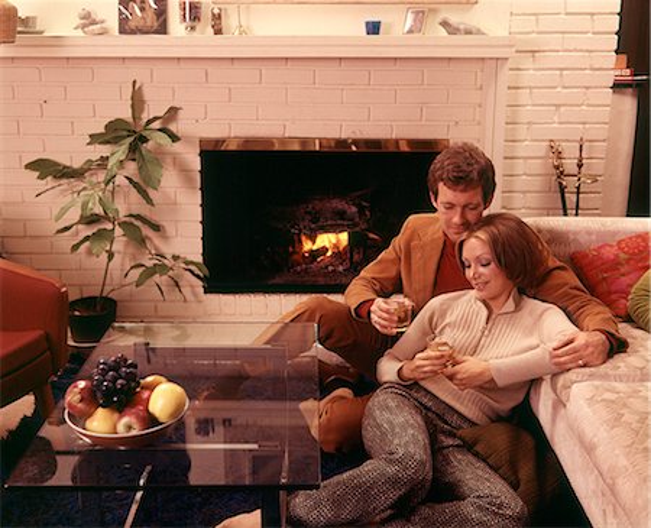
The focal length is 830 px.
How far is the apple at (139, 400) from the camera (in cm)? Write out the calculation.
Endpoints: (143, 388), (138, 408)
Actual size ≈ 4.6 cm
Size in pixels = √((143 − 138)² + (408 − 388)²) = 21 px
Distance = focal length × actual size ÷ size in pixels = 830 × 4.6 ÷ 21 = 181.8 cm
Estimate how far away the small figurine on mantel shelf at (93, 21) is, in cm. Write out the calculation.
Endpoints: (73, 28), (109, 28)
Actual size ≈ 14.4 cm
Size in pixels = 109 − 73 = 36 px
Distance = focal length × actual size ÷ size in pixels = 830 × 14.4 ÷ 36 = 332.0 cm
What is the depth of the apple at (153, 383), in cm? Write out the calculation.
Endpoints: (141, 388), (163, 376)
Actual size ≈ 5.8 cm
Size in pixels = √((163 − 141)² + (388 − 376)²) = 25 px
Distance = focal length × actual size ÷ size in pixels = 830 × 5.8 ÷ 25 = 192.6 cm
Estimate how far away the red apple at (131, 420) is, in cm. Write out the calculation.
Endpoints: (116, 423), (151, 423)
Actual size ≈ 7.4 cm
Size in pixels = 151 − 116 = 35 px
Distance = focal length × actual size ÷ size in pixels = 830 × 7.4 ÷ 35 = 175.5 cm
